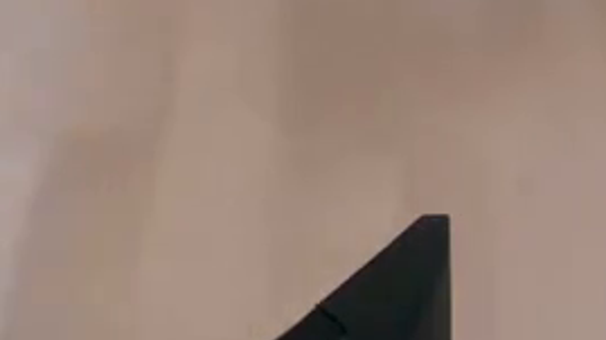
### How much distance separates the camera from the spot at pixel (x=370, y=3) in millimetres? Format: JSON
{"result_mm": 343}

### Could you estimate how far the spot at pixel (x=384, y=300) is from the camera in millimetres? Format: JSON
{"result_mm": 77}

### Give me the depth of the spot at pixel (x=535, y=109). I need it in millimetres. Format: JSON
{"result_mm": 293}

### Could you work out the distance between the spot at pixel (x=275, y=185) and the spot at pixel (x=152, y=311) in millimetres? Format: JSON
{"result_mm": 63}

### What's the z-distance of the spot at pixel (x=152, y=311) from the camera in millimetres? Format: JSON
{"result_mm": 270}

### If you measured straight from the spot at pixel (x=535, y=109) to the spot at pixel (x=50, y=233) with a ruler, what would you get in millimetres? Format: JSON
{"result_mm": 193}

